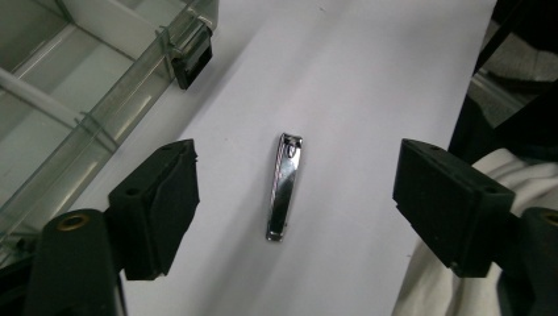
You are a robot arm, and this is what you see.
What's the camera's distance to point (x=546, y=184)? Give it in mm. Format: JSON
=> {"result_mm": 236}
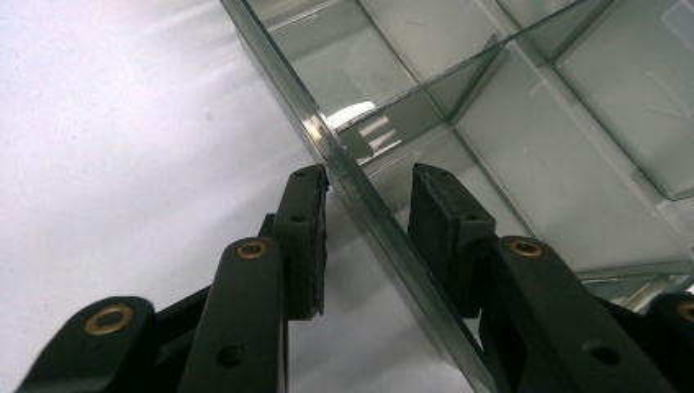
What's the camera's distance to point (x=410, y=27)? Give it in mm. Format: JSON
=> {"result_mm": 115}
